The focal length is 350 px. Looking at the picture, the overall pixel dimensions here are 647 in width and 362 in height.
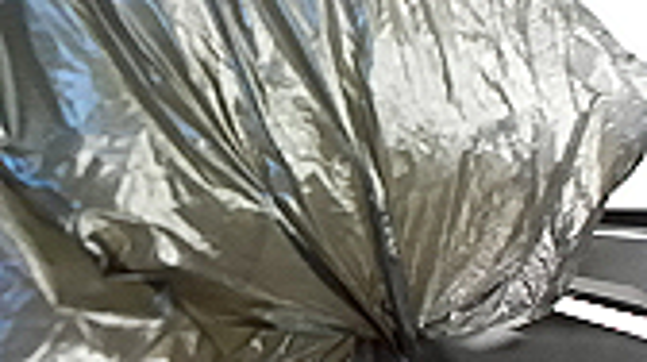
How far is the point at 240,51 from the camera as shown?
12.7 cm

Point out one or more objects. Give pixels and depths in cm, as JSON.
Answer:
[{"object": "trash bag", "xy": [433, 175], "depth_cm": 13.1}]

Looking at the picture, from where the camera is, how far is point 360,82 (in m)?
0.128

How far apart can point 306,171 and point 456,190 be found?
5.8cm

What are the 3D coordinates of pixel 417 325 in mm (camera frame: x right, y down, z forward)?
(37, 56, 135)

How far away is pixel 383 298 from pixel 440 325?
29 mm

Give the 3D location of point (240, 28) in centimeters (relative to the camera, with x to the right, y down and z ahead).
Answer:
(-3.0, -5.5, 12.7)

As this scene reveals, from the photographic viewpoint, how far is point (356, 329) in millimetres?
133

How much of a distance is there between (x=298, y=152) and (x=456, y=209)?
65mm

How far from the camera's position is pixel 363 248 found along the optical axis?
12.9cm

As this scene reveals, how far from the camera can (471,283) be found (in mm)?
142

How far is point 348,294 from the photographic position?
0.131 metres

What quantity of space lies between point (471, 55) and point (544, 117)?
40mm

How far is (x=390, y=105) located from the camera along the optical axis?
0.128 m

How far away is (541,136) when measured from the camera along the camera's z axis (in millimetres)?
142
